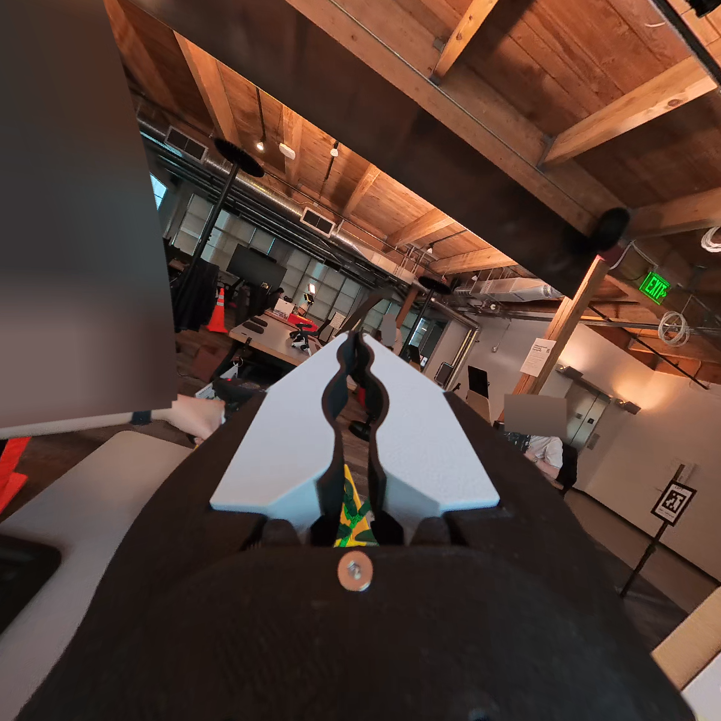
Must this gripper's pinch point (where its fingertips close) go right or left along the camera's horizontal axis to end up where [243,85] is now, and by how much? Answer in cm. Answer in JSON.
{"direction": "left", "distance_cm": 162.1}

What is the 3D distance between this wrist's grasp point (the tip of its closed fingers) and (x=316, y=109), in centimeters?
300.3

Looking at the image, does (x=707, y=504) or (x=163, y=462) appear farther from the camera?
(x=707, y=504)

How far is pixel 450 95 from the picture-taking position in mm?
2553

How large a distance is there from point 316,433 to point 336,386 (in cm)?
2.2

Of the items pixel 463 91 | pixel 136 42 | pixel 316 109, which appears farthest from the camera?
pixel 136 42

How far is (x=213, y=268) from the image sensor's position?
3187 millimetres

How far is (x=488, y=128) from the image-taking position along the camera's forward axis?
2.679m

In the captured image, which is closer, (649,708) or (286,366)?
(649,708)

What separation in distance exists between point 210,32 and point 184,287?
6.058ft

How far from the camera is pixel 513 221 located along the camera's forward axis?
9.446 feet

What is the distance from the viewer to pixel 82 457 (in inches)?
54.97

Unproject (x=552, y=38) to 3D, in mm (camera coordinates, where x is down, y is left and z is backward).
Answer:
(-2209, -1322, -2077)

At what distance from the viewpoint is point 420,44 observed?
2.421m

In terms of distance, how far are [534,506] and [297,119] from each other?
518.4 centimetres

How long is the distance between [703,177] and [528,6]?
2.003 m

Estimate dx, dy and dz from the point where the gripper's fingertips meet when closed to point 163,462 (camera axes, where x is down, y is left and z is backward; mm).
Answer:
(199, 357, -398)

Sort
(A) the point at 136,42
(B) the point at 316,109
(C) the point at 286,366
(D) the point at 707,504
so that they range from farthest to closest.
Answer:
(D) the point at 707,504
(A) the point at 136,42
(B) the point at 316,109
(C) the point at 286,366

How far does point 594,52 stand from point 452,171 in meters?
1.074

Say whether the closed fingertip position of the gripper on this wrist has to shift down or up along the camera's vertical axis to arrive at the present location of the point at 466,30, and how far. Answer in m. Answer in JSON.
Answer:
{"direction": "up", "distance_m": 2.177}

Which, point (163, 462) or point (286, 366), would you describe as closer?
point (163, 462)

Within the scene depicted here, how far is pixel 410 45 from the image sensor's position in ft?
7.903

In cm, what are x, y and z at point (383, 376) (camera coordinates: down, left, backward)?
(0.5, -0.8, -10.3)

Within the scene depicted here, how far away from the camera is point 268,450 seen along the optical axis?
7.6 cm

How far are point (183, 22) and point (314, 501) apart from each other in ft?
11.367

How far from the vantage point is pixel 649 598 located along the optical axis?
115.10 inches

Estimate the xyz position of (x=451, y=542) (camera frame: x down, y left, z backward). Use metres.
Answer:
(0.035, -0.018, -0.059)
